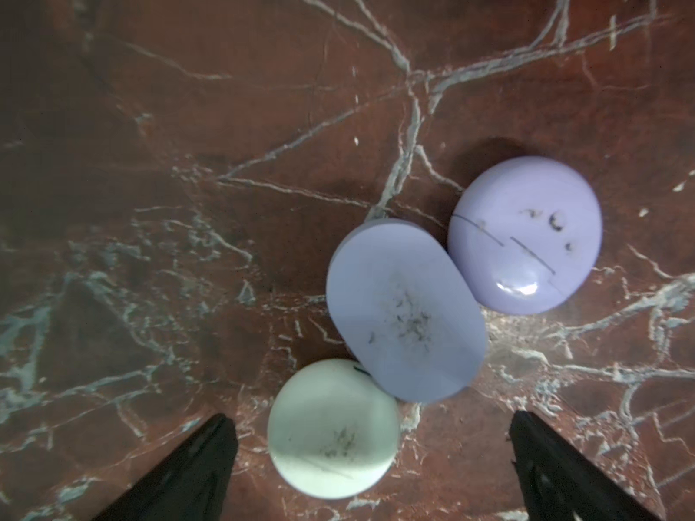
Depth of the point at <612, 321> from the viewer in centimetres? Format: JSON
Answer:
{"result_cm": 11.2}
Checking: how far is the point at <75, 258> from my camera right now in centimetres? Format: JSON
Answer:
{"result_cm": 11.3}
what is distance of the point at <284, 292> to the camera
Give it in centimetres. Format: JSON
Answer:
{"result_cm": 11.3}
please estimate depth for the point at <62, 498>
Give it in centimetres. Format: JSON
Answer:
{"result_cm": 13.6}
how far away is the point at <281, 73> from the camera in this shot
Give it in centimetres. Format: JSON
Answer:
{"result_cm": 9.7}
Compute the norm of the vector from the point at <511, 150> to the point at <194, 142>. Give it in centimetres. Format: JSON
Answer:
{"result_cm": 11.0}
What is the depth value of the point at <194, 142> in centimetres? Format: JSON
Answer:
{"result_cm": 10.3}
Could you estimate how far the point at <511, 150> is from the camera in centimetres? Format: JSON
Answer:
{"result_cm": 9.9}
